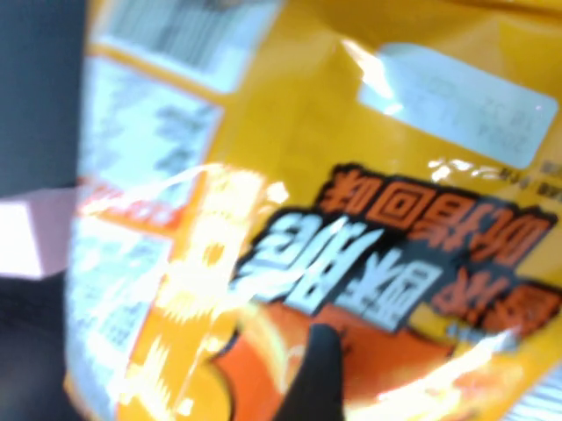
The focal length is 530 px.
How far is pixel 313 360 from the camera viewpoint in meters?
0.097

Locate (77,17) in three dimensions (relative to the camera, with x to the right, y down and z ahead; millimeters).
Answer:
(-89, -91, 238)

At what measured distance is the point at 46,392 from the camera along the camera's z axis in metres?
0.323

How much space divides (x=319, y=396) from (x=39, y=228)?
20.3 centimetres

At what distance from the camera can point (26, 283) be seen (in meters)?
0.304

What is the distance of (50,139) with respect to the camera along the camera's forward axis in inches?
10.43

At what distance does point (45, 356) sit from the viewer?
12.40 inches

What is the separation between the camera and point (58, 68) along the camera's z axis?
0.251 metres

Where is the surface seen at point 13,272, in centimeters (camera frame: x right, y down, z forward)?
(-12.3, 2.3, 24.9)

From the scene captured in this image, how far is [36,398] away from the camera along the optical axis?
1.081 feet

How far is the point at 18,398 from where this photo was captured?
0.338 meters

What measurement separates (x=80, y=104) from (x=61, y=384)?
0.165 metres

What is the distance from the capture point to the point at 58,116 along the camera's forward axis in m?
0.258

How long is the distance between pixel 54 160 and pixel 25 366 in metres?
0.139

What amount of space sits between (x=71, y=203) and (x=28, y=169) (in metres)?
0.036

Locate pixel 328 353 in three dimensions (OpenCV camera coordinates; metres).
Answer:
(0.009, 0.024, 0.099)

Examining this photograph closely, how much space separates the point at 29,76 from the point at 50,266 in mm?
93

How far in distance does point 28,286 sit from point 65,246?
61 mm
